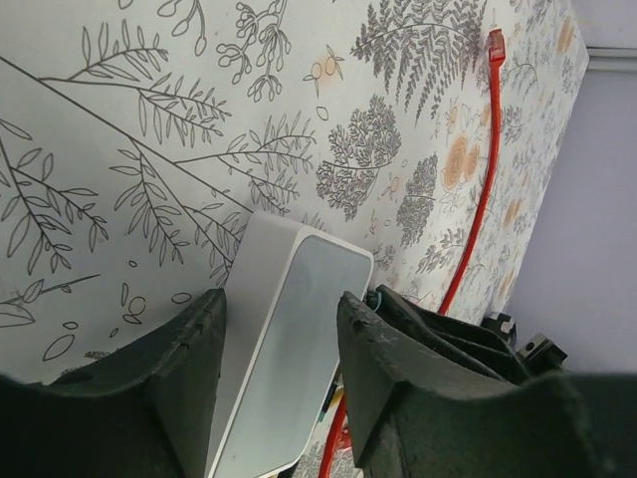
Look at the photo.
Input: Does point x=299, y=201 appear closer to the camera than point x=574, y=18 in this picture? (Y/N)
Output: Y
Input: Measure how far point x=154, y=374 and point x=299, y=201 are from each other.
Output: They're about 112 mm apart.
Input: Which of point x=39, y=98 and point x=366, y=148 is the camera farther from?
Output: It's point x=366, y=148.
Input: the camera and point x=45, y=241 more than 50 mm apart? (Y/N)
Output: Y
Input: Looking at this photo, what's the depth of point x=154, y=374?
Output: 72 mm.
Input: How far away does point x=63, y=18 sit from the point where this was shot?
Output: It's roughly 86 mm from the lens.
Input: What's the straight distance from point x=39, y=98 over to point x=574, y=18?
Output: That's roughly 593 mm.
